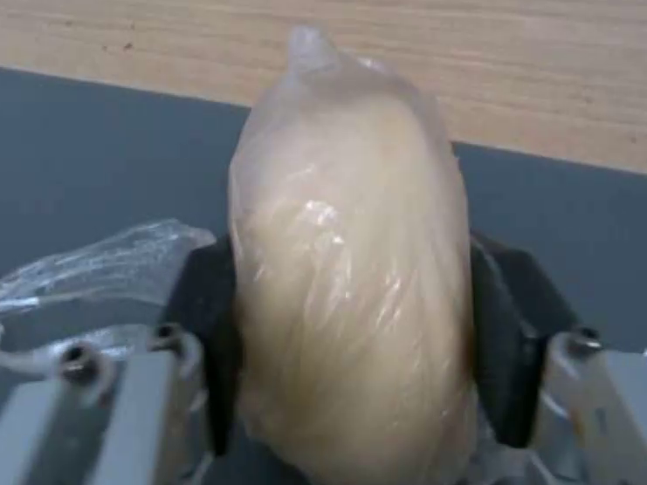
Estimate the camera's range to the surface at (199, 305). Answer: approx. 0.090 meters
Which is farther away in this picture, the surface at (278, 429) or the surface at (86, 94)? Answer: the surface at (86, 94)
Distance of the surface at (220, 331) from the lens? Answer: approx. 0.088 meters
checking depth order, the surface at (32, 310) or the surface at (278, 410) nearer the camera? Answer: the surface at (278, 410)
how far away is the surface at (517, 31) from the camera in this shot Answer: approx. 0.237 meters
